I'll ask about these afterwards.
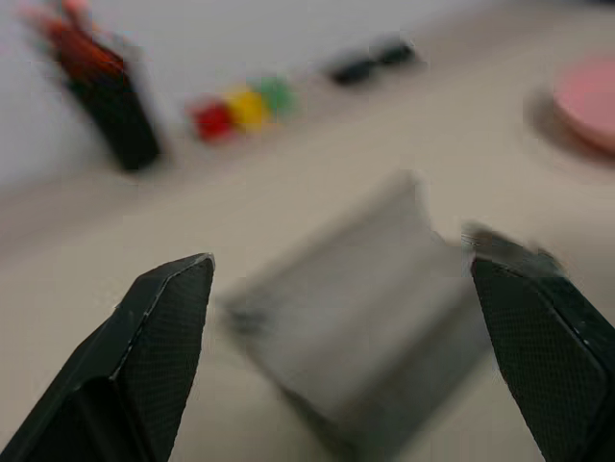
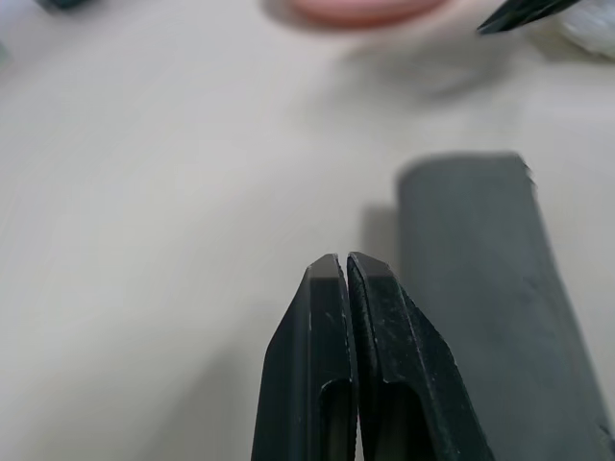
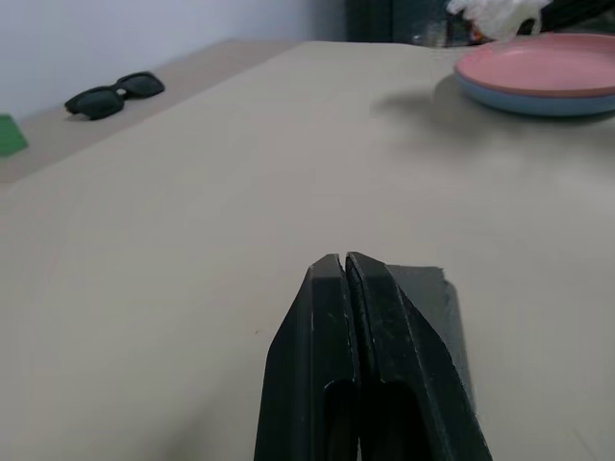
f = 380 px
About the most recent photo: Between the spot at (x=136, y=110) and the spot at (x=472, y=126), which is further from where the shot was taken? spot at (x=136, y=110)
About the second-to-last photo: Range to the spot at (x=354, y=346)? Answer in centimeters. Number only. 6.4
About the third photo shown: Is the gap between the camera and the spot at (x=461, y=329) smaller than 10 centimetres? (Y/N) N.
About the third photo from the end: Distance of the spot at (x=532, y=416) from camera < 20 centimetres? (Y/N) Y.
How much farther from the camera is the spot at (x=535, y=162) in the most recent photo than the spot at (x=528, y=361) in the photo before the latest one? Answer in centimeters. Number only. 18.1
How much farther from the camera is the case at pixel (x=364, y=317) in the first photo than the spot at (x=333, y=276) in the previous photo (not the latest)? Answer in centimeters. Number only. 14.9
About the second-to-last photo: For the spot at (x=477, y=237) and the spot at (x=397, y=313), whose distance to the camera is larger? spot at (x=477, y=237)
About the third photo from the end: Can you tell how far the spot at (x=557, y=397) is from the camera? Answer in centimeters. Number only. 6.7
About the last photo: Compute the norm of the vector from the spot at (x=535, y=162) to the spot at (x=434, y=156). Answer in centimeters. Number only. 7.5
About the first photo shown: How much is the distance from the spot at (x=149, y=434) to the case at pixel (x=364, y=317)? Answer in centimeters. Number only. 17.5
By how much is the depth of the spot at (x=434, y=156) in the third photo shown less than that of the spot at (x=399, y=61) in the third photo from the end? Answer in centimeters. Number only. 23.5
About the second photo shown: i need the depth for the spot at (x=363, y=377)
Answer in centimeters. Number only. 6.4
